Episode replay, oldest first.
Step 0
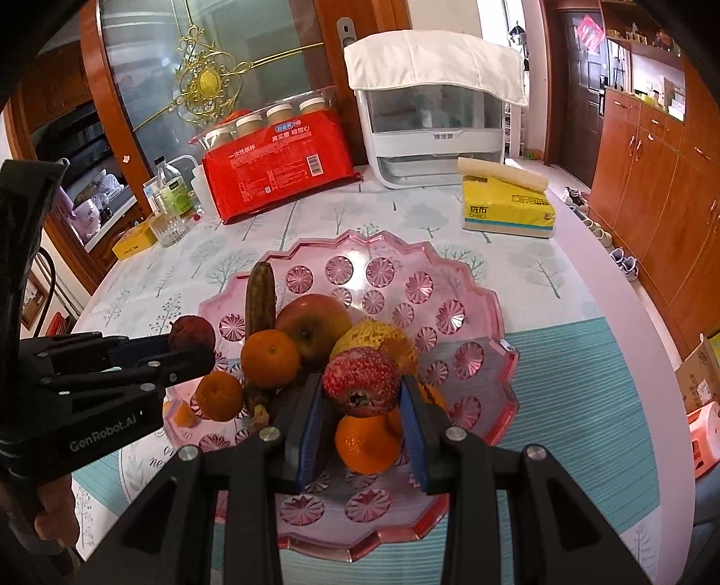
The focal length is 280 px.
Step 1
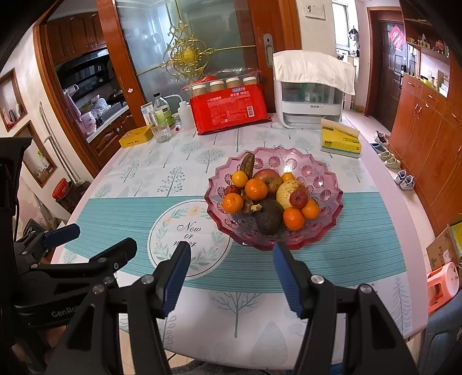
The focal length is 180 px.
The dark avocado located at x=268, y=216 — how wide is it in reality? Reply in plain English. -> To grasp the dark avocado located at x=268, y=216, the gripper must open about 5.2 cm.
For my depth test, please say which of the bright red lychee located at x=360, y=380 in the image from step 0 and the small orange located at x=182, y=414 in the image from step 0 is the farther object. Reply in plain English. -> Seen from the camera, of the bright red lychee located at x=360, y=380 in the image from step 0 and the small orange located at x=182, y=414 in the image from step 0 the further one is the small orange.
